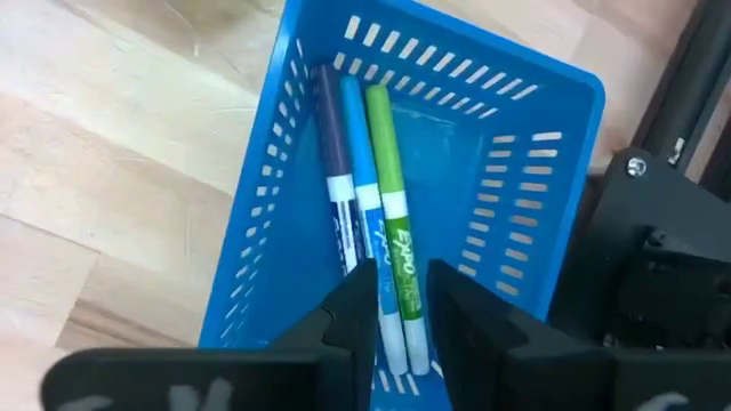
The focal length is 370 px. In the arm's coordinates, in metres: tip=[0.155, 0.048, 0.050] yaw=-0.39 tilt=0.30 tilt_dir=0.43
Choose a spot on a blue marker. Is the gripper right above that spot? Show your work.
Blue marker: pixel (364, 206)
Going straight down, the gripper lands at: (365, 233)
Gap right in the picture ≈ 0.000 m
Gap up in the picture ≈ 0.012 m
Picture right, in the arm's axes = (cos(yaw), sin(yaw)) = (cos(-0.39), sin(-0.39)) = (0.925, -0.380)
Picture up, in the arm's axes = (-sin(yaw), cos(yaw)) = (0.380, 0.925)
Move = gap right × picture right + gap up × picture up = 0.000 × (0.925, -0.380) + 0.012 × (0.380, 0.925) = (0.005, 0.011) m
New position = tip + move = (0.155, 0.048) + (0.005, 0.011) = (0.160, 0.059) m
Length of the move = √(0.005² + 0.011²) = 0.012 m
Lined up (within 0.02 m)? 0.012 < 0.02, so yes
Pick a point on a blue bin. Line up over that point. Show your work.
Blue bin: pixel (535, 182)
Going straight down, the gripper lands at: (365, 233)
Gap right in the picture ≈ 0.064 m
Gap up in the picture ≈ 0.023 m
Picture right, in the arm's axes = (cos(yaw), sin(yaw)) = (cos(-0.39), sin(-0.39)) = (0.925, -0.380)
Picture up, in the arm's axes = (-sin(yaw), cos(yaw)) = (0.380, 0.925)
Move = gap right × picture right + gap up × picture up = 0.064 × (0.925, -0.380) + 0.023 × (0.380, 0.925) = (0.068, -0.003) m
New position = tip + move = (0.155, 0.048) + (0.068, -0.003) = (0.223, 0.045) m
Length of the move = √(0.068² + (-0.003)²) = 0.068 m
Lined up to begin with (within 0.02 m)? 0.068 ≥ 0.02, so no
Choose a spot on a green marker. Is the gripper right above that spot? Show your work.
Green marker: pixel (392, 195)
Going straight down, the gripper lands at: (365, 233)
Gap right in the picture ≈ 0.012 m
Gap up in the picture ≈ 0.016 m
Picture right, in the arm's axes = (cos(yaw), sin(yaw)) = (cos(-0.39), sin(-0.39)) = (0.925, -0.380)
Picture up, in the arm's axes = (-sin(yaw), cos(yaw)) = (0.380, 0.925)
Move = gap right × picture right + gap up × picture up = 0.012 × (0.925, -0.380) + 0.016 × (0.380, 0.925) = (0.017, 0.010) m
New position = tip + move = (0.155, 0.048) + (0.017, 0.010) = (0.172, 0.058) m
Length of the move = √(0.017² + 0.010²) = 0.01972 m
Lined up (within 0.02 m)? 0.01972 < 0.02, so yes
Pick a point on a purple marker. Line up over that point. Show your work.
Purple marker: pixel (335, 171)
Going straight down, the gripper lands at: (365, 233)
Gap right in the picture ≈ -0.013 m
Gap up in the picture ≈ 0.026 m
Picture right, in the arm's axes = (cos(yaw), sin(yaw)) = (cos(-0.39), sin(-0.39)) = (0.925, -0.380)
Picture up, in the arm's axes = (-sin(yaw), cos(yaw)) = (0.380, 0.925)
Move = gap right × picture right + gap up × picture up = -0.013 × (0.925, -0.380) + 0.026 × (0.380, 0.925) = (-0.002, 0.029) m
New position = tip + move = (0.155, 0.048) + (-0.002, 0.029) = (0.153, 0.077) m
Length of the move = √((-0.002)² + 0.029²) = 0.029 m
Lined up to begin with (within 0.02 m)? 0.029 ≥ 0.02, so no
